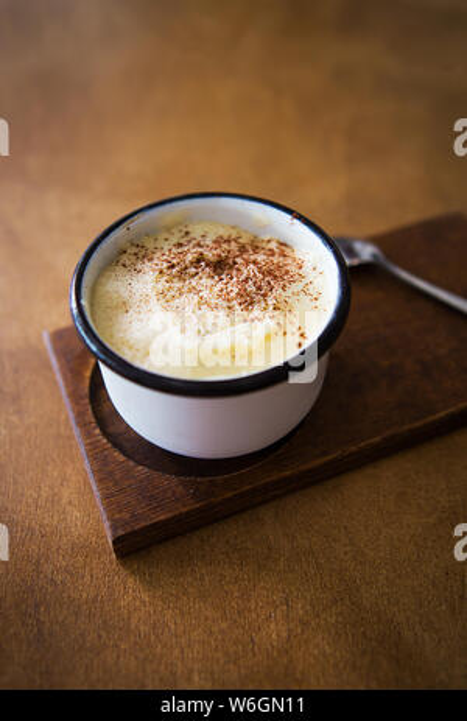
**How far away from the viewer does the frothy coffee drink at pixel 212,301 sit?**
Estimated at 306 mm.

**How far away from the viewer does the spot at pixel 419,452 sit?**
Estimated at 327 mm.

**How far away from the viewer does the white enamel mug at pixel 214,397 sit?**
Estimated at 272 mm.

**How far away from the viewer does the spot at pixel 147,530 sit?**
Estimated at 295 mm.

